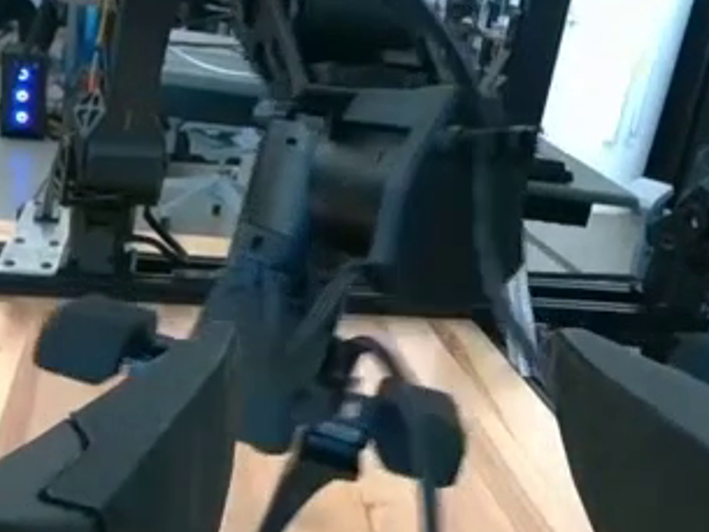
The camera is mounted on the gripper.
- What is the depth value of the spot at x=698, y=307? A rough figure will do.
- It's roughly 33 inches from the lens.
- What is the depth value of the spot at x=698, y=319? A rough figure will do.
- It's roughly 33 inches from the lens.
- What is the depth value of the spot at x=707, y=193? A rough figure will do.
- It's roughly 31 inches from the lens.
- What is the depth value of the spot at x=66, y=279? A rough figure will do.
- It's roughly 25 inches from the lens.
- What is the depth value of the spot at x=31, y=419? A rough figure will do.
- It's roughly 20 inches from the lens.
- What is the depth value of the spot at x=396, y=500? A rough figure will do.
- It's roughly 19 inches from the lens.
